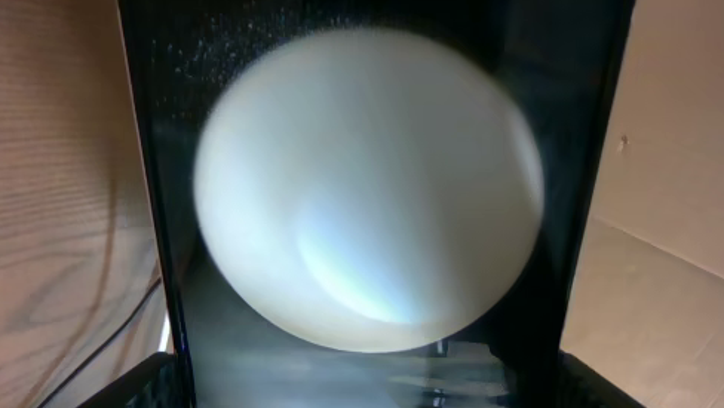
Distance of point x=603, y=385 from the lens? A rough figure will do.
3 inches
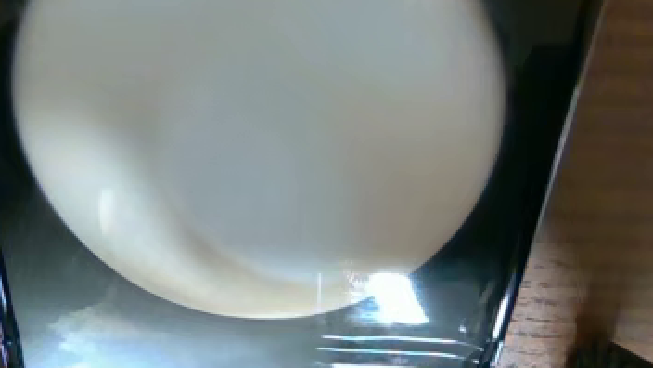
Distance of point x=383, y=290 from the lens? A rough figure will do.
3 inches
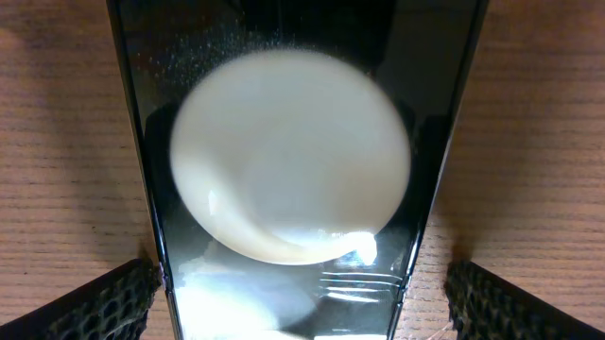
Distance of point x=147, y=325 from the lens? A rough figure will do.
4 inches
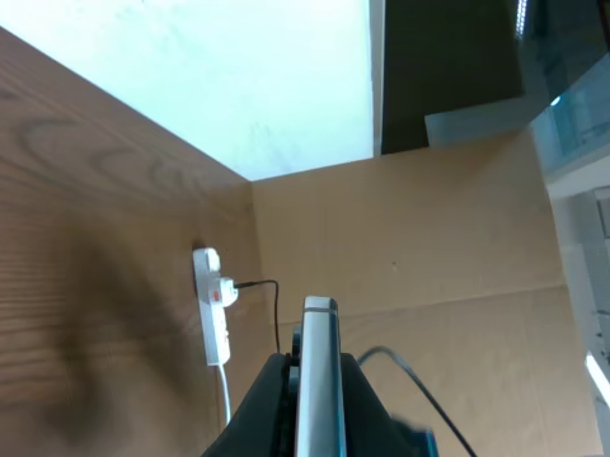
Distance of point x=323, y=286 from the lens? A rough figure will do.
44 inches
